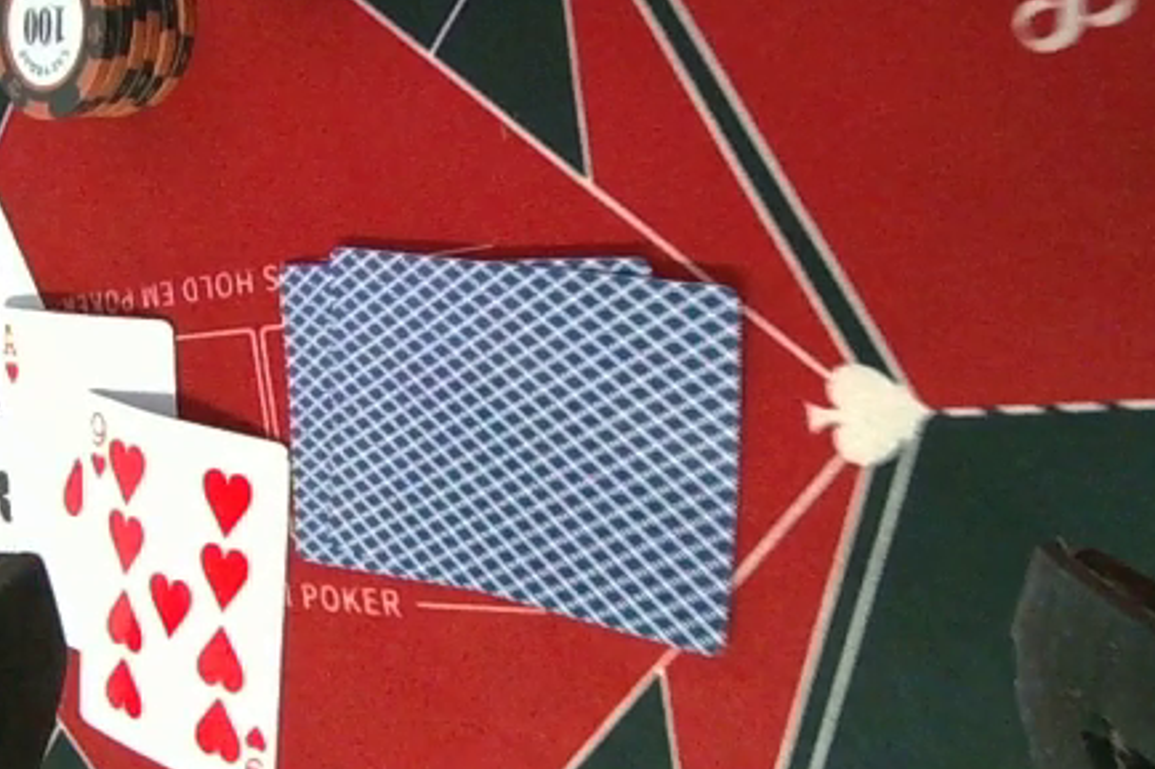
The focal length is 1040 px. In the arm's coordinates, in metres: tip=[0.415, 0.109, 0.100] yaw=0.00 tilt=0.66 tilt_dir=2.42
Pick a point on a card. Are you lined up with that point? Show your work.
Card: pixel (184, 546)
Going straight down, the gripper lands at: (792, 446)
Error right in the picture ≈ -0.137 m
Error up in the picture ≈ -0.038 m
Picture right, in the arm's axes = (cos(yaw), sin(yaw)) = (cos(0.00), sin(0.00)) = (1.000, 0.000)
Picture up, in the arm's axes = (-sin(yaw), cos(yaw)) = (0.000, 1.000)
Move = error right × picture right + error up × picture up = -0.137 × (1.000, 0.000) + (-0.038) × (0.000, 1.000) = (-0.137, -0.038) m
Target = tip + move = (0.415, 0.109) + (-0.137, -0.038) = (0.278, 0.071) m
Length of the move = √((-0.137)² + (-0.038)²) = 0.142 m
Lined up (within 0.02 m)? 0.142 ≥ 0.02, so no
